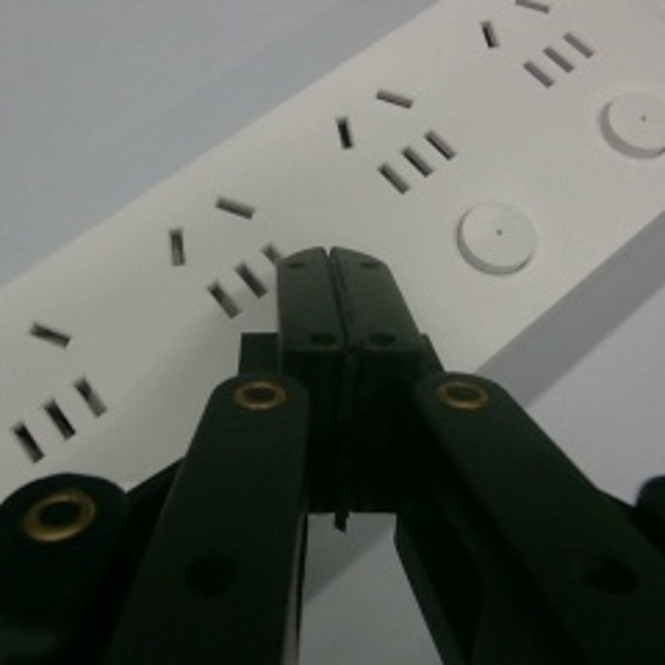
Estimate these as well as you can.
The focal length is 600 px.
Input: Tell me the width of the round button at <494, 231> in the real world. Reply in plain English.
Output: From the image, the width of the round button at <494, 231> is estimated at 0.6 inches.
